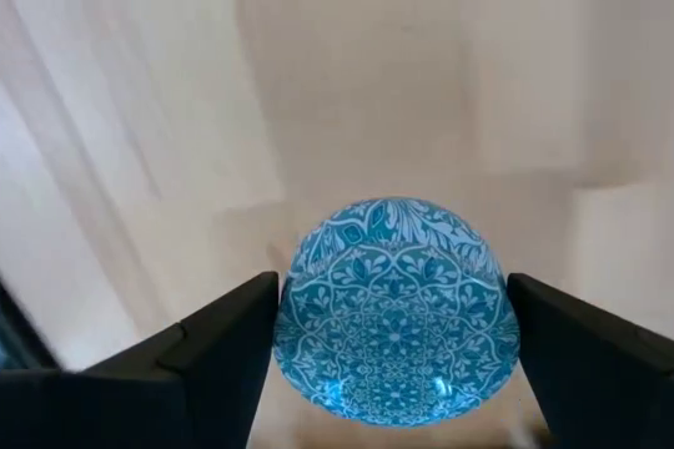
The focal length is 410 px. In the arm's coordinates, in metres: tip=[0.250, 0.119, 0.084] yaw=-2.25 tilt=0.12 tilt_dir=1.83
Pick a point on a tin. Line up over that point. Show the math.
Tin: at (395, 313)
Where the gripper would land: (398, 290)
Offset right in the picture ≈ -0.001 m
Offset up in the picture ≈ 0.004 m
Picture right, in the arm's axes = (cos(yaw), sin(yaw)) = (cos(-2.25), sin(-2.25)) = (-0.628, -0.778)
Picture up, in the arm's axes = (-sin(yaw), cos(yaw)) = (0.778, -0.628)
Move = offset right × picture right + offset up × picture up = -0.001 × (-0.628, -0.778) + 0.004 × (0.778, -0.628) = (0.004, -0.002) m
Target = tip + move = (0.250, 0.119) + (0.004, -0.002) = (0.254, 0.117) m
Distance to move = √(0.004² + (-0.002)²) = 0.004 m
Lined up before moving (within 0.02 m)? 0.004 < 0.02, so yes
